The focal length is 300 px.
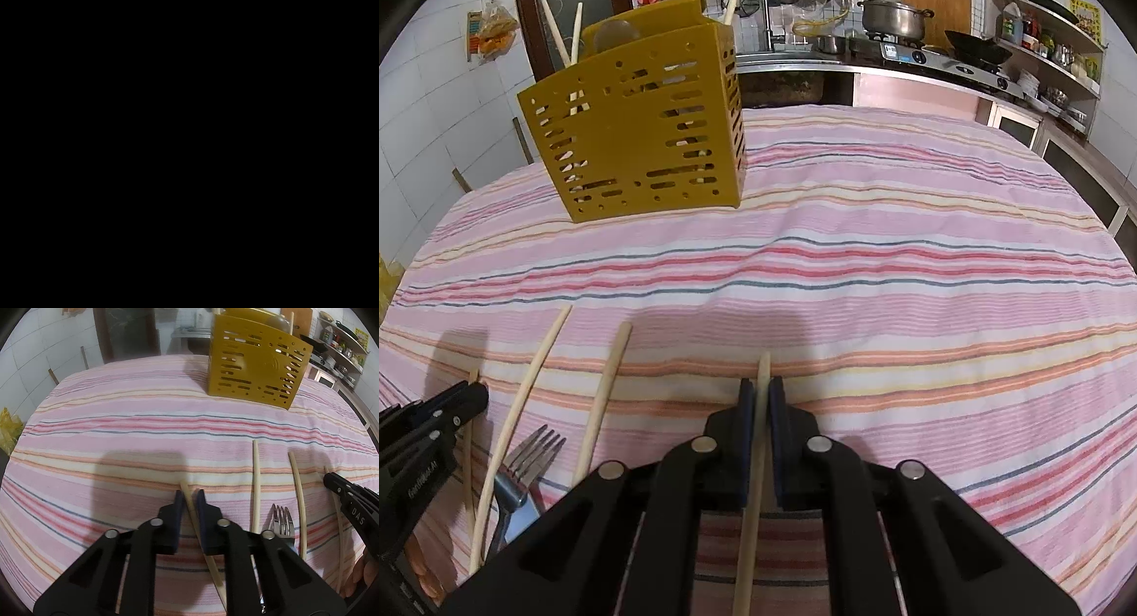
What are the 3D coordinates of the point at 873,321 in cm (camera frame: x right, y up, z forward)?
(5.5, -0.6, 13.7)

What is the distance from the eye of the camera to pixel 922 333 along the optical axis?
130mm

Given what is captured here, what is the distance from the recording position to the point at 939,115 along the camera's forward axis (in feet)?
1.011

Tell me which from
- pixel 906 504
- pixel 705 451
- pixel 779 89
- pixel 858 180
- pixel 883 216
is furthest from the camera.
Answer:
pixel 779 89

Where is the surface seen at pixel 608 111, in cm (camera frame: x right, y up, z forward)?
(-9.8, 12.6, 14.8)

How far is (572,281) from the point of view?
0.174m

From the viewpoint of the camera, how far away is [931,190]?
0.652ft

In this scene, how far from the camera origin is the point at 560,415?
120 millimetres

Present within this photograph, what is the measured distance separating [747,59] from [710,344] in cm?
113.1

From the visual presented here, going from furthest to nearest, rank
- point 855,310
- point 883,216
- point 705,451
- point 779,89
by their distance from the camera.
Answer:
point 779,89
point 883,216
point 855,310
point 705,451

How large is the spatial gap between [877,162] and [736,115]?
0.415ft

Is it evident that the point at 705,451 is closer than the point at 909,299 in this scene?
Yes

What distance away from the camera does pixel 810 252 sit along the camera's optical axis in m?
0.166

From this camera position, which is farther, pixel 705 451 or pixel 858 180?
pixel 858 180

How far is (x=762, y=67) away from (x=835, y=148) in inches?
27.85

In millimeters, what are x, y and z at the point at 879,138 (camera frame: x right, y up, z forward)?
(121, 170, 253)

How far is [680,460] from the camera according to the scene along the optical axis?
7.0 centimetres

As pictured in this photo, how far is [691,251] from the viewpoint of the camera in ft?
0.580

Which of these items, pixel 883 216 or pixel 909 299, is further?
pixel 883 216

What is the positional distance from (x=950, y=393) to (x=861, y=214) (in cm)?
12.4

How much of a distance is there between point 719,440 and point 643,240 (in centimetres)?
15.1

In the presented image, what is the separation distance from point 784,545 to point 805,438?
46 millimetres

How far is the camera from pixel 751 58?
83.5 centimetres
